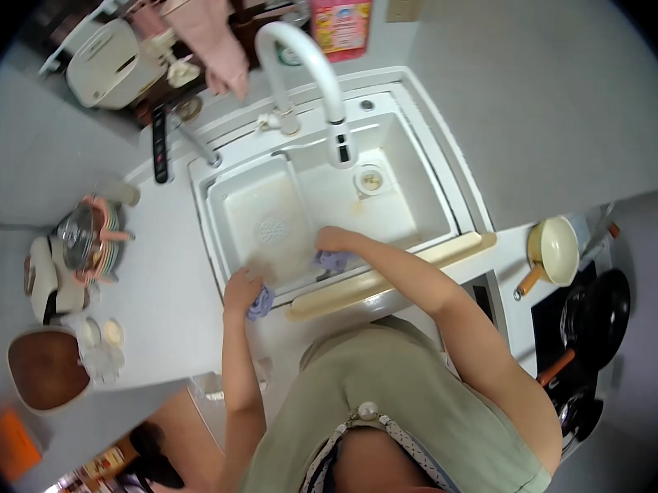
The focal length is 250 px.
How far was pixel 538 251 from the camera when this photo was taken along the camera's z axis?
0.49 m

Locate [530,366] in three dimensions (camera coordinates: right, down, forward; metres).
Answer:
(0.616, 0.350, 0.519)

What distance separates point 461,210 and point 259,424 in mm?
631

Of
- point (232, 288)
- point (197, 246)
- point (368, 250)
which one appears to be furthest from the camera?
point (197, 246)

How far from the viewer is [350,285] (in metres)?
0.54

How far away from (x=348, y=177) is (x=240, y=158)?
13.70 inches

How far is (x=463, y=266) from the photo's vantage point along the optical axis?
55.9cm

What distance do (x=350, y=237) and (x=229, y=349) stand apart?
305mm

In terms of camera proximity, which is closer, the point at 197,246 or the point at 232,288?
the point at 232,288

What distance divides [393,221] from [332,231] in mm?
320

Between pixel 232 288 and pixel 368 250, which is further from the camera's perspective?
pixel 232 288

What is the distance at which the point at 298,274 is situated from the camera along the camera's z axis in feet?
2.25

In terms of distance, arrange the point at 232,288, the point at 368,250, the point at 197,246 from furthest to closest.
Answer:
the point at 197,246
the point at 232,288
the point at 368,250

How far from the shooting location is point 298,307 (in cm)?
52.8

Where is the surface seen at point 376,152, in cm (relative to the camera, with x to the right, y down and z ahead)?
(16.7, -33.4, 84.5)

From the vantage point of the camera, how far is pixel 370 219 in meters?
0.77

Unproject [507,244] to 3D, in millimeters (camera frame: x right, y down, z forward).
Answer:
(454, -13, 528)

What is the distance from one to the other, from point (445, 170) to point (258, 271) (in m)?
0.57

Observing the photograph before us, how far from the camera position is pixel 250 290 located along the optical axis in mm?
494

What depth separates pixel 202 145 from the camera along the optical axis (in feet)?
1.73

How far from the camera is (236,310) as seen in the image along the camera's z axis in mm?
426

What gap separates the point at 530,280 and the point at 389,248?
1.174ft
